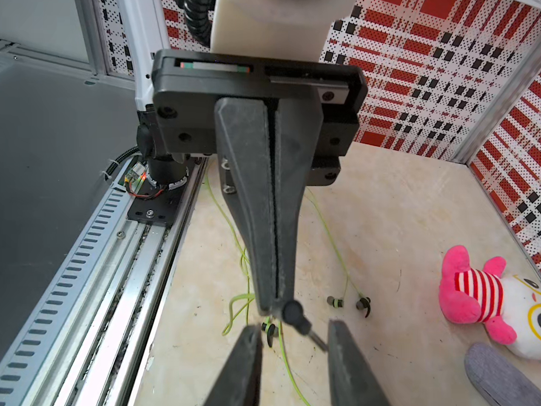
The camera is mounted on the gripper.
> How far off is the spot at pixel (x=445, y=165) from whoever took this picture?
It's roughly 78.0cm from the lens.
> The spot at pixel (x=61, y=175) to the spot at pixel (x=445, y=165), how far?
About 90.4cm, straight-line.
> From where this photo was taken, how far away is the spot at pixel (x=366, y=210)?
The depth is 60.2cm.
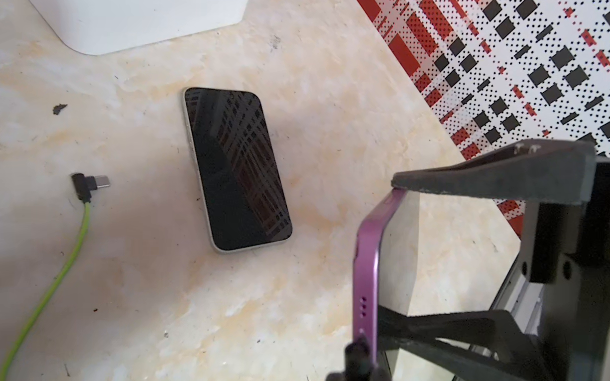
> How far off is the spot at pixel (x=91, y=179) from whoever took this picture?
It's roughly 26.7cm from the lens.
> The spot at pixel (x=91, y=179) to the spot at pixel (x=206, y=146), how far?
About 8.4cm, straight-line.
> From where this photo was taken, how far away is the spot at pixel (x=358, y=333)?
The depth is 10.4cm.
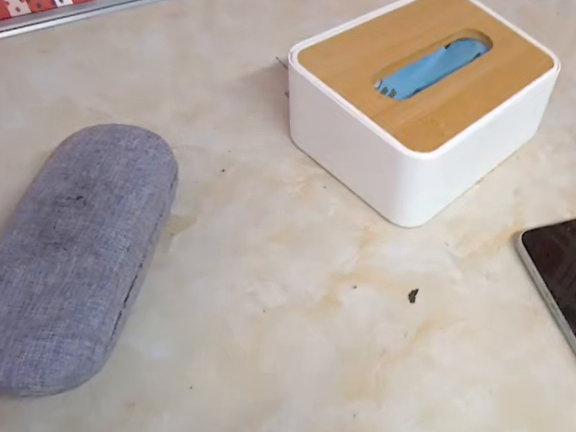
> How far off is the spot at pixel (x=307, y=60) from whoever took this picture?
It's roughly 39.9cm from the lens.
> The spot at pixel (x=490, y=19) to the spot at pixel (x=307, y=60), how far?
About 16.2cm, straight-line.
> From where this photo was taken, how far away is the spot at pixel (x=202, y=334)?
The depth is 33.8cm.
